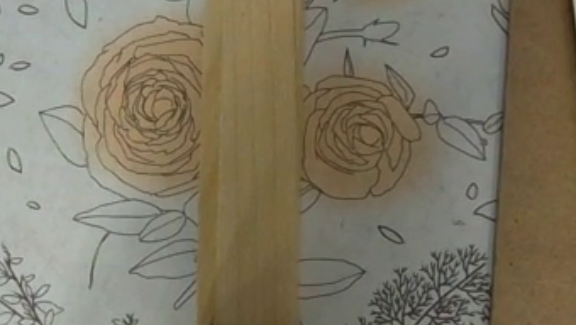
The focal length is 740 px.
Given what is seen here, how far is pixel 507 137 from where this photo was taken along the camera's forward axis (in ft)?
0.50

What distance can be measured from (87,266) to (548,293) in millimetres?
97

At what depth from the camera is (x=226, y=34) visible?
5.97 inches

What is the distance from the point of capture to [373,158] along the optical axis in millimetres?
156

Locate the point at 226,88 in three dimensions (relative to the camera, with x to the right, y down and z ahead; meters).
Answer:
(-0.013, -0.014, 0.150)

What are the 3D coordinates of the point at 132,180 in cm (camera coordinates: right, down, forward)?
(-3.4, 0.4, 16.0)

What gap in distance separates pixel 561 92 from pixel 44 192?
0.365ft

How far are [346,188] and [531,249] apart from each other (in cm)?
3.9

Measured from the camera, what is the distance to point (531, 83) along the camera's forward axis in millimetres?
153

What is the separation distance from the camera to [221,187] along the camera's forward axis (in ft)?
0.48

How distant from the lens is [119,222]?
159 millimetres

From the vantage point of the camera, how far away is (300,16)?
15.3 centimetres

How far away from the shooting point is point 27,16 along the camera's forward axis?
0.17 m

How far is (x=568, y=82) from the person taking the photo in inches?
6.01

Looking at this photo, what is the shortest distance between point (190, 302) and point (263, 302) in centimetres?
2.2

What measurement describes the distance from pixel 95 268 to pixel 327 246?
51 millimetres

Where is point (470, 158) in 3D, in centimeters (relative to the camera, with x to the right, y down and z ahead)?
(3.7, 0.0, 15.4)
